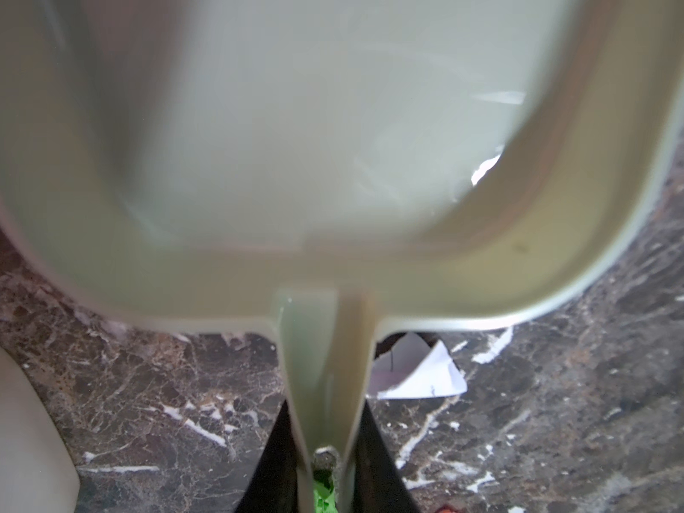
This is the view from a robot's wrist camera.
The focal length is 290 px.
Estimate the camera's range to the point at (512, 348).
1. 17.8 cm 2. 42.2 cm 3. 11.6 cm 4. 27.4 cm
3.
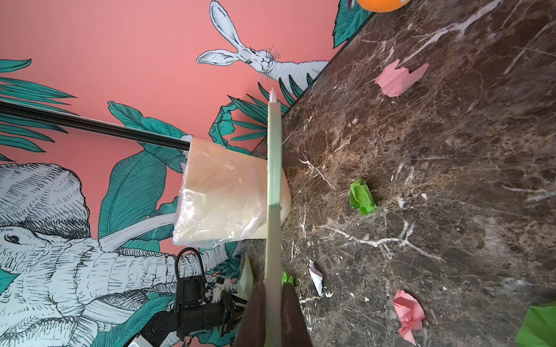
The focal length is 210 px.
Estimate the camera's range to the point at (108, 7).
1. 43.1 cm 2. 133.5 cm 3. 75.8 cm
1.
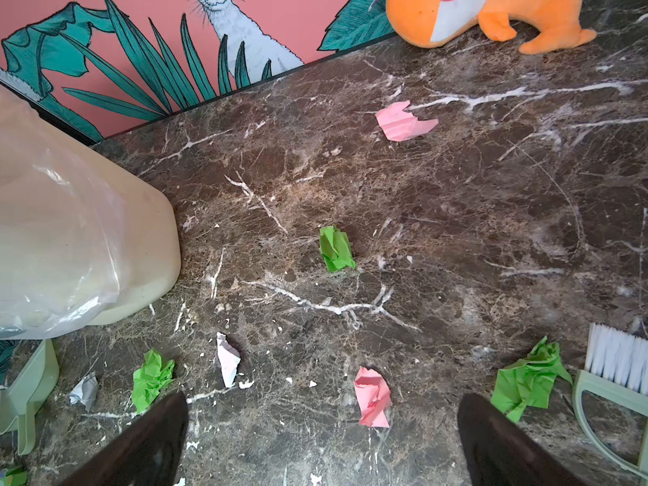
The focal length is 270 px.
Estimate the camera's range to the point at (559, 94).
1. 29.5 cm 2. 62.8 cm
1.
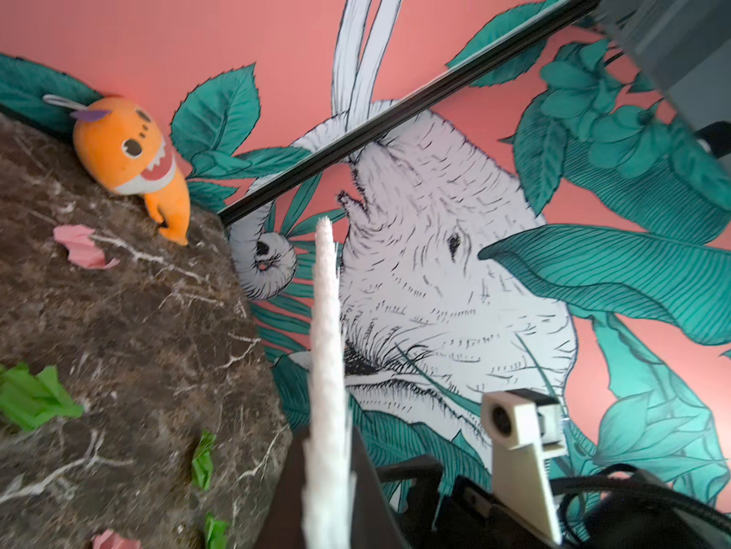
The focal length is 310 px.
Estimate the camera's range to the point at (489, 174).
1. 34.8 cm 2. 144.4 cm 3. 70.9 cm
3.
